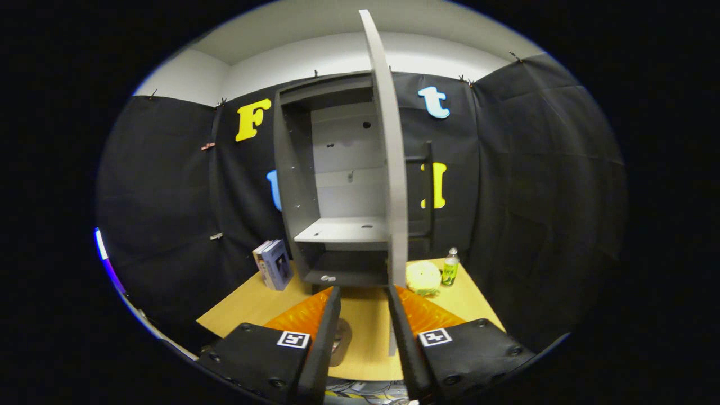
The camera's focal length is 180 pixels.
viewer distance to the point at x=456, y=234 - 111.1 cm
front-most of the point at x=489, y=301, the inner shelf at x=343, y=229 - The inner shelf at x=343, y=229
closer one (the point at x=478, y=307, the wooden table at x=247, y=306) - The point at x=478, y=307
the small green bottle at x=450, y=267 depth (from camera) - 67.4 cm
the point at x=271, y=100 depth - 89.2 cm
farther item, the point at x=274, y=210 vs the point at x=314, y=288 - The point at x=274, y=210
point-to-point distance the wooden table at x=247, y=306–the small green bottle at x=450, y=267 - 90.7 cm
